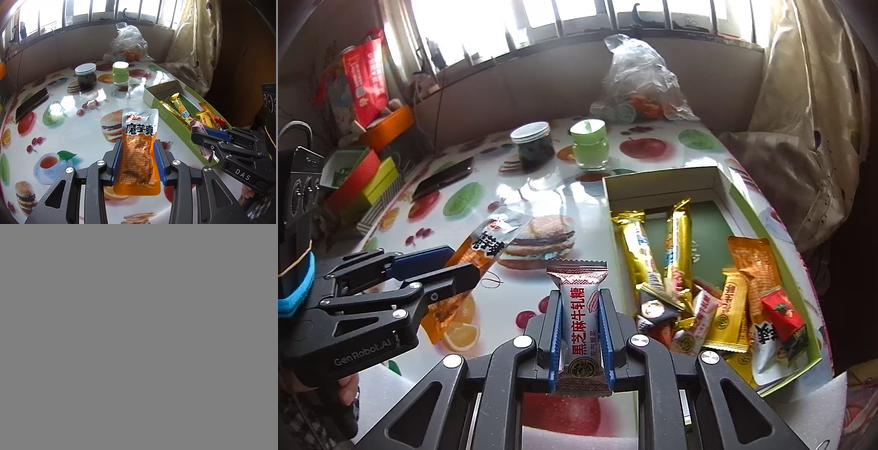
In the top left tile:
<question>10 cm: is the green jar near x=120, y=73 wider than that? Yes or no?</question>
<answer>no</answer>
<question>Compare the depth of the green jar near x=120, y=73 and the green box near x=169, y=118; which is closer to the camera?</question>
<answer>the green box</answer>
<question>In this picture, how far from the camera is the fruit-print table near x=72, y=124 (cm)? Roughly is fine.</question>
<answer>Roughly 21 cm from the viewpoint.</answer>
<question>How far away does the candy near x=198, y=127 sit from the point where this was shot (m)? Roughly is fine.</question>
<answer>It's 0.14 m away.</answer>
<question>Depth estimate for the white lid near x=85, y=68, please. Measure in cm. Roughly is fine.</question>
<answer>28 cm from the camera.</answer>
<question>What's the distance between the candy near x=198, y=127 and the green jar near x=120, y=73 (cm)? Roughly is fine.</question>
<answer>About 25 cm apart.</answer>
